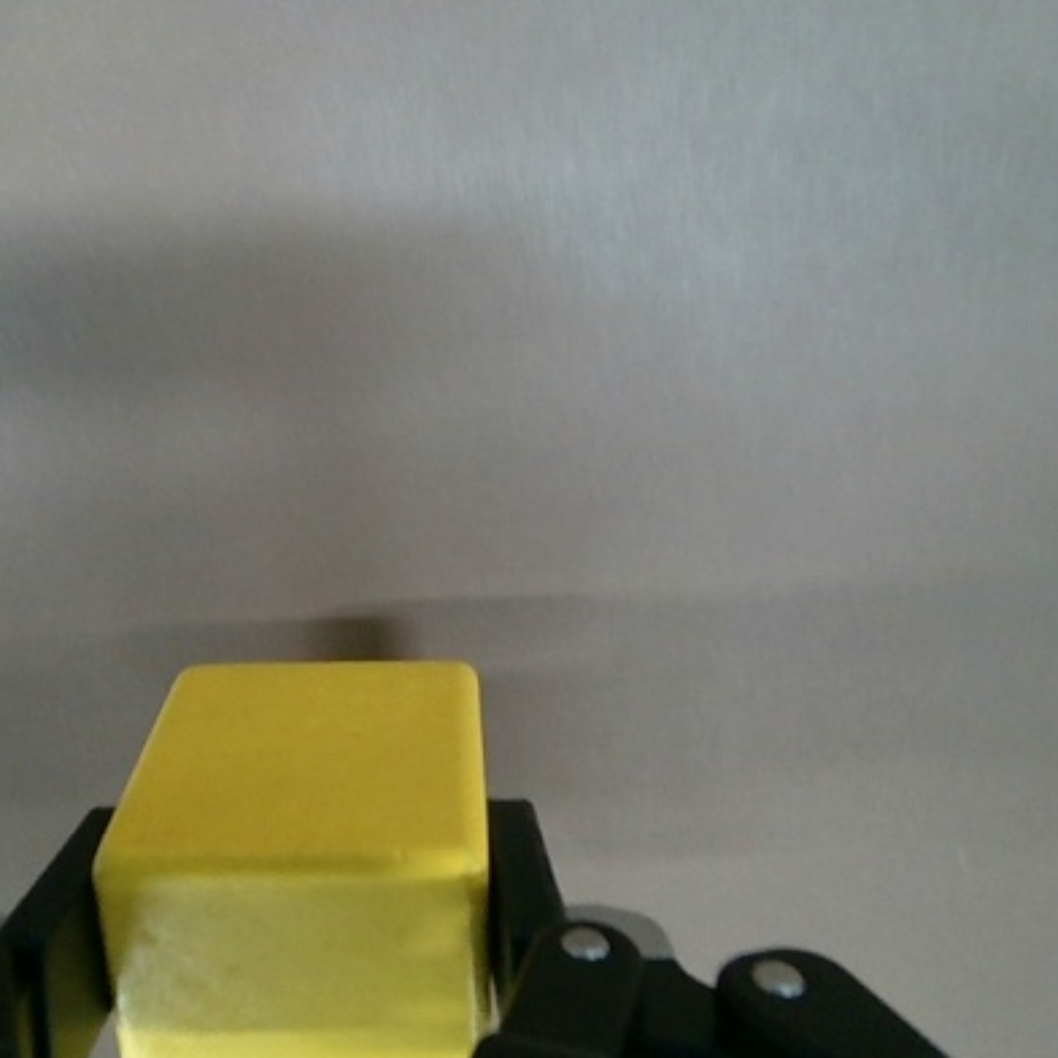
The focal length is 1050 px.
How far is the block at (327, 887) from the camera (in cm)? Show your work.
Real size ≈ 4.8 cm
Opposite edges: (98, 887), (487, 887)
Apparent size = 487 - 98 = 389 px
Distance from the camera = focal length * real size / apparent size = 1050 * 4.8 / 389 = 13.0 cm
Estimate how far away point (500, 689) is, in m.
0.204
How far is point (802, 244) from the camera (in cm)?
18.5
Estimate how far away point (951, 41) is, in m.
0.177
